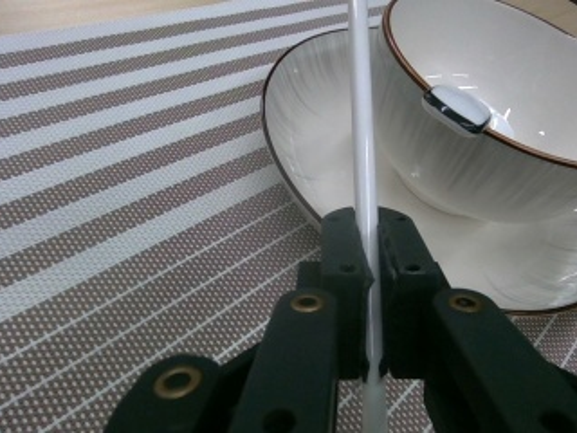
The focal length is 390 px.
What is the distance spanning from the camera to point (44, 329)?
0.433ft

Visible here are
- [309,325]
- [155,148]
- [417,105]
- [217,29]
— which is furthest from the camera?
[217,29]

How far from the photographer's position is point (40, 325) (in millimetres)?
133

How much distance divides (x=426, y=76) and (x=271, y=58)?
10.2 centimetres

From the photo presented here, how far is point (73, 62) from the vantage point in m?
0.210

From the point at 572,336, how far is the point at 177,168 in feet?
0.625

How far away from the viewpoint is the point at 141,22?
24.2cm

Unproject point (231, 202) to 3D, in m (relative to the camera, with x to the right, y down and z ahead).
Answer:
(-0.024, -0.006, 0.173)

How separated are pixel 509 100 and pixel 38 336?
0.726 feet

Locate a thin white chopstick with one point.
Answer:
(361, 109)

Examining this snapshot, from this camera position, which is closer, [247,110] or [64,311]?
[64,311]

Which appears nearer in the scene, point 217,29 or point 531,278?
point 531,278

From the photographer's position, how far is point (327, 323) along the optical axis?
65 mm

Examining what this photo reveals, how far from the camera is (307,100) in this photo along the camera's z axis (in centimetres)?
20.3

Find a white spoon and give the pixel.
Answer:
[363,143]

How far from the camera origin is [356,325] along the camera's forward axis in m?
0.079

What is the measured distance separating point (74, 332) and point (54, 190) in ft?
0.201

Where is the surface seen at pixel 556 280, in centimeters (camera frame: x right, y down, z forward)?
(11.3, 2.7, 15.5)

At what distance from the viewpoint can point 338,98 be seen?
0.216 m
